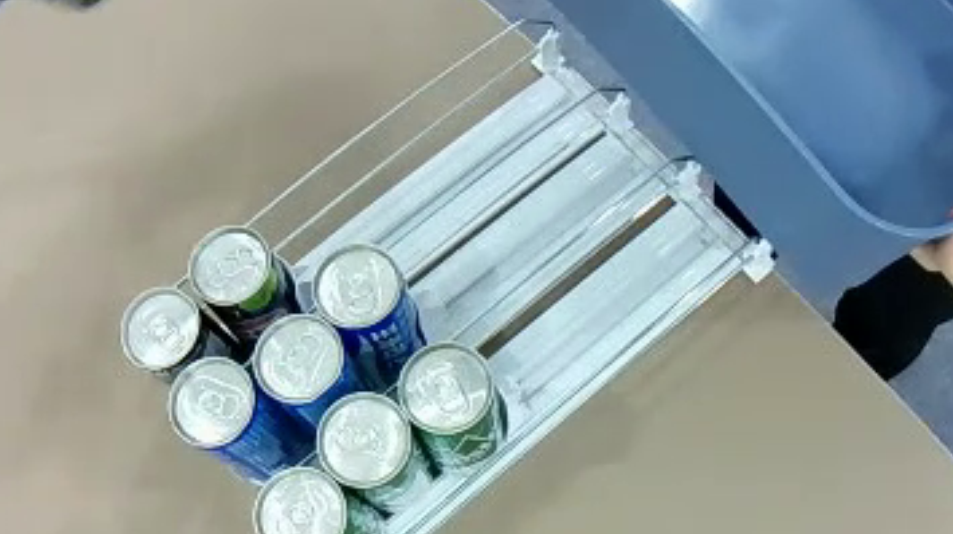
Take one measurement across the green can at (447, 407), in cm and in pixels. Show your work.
Physical size ≈ 4.7 cm
Endpoints: (414, 424), (493, 384)
Apparent size = √((493 - 414)² + (424 - 384)²) = 89 px
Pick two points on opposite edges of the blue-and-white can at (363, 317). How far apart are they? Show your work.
Physical size ≈ 4.5 cm
Endpoints: (341, 335), (405, 285)
Apparent size = √((405 - 341)² + (335 - 285)²) = 81 px
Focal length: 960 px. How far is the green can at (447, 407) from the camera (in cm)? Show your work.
Depth = focal length × physical size / apparent size = 960 × 4.7 / 89 = 50.7 cm
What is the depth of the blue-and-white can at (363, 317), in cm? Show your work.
Depth = focal length × physical size / apparent size = 960 × 4.5 / 81 = 53.3 cm
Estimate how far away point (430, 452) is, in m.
0.565
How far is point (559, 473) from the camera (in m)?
0.649
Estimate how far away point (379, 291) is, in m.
0.530
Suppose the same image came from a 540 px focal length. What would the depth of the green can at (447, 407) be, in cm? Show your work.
Depth = focal length × physical size / apparent size = 540 × 4.7 / 89 = 28.5 cm
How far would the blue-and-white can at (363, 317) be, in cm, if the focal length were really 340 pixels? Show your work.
Depth = focal length × physical size / apparent size = 340 × 4.5 / 81 = 18.9 cm
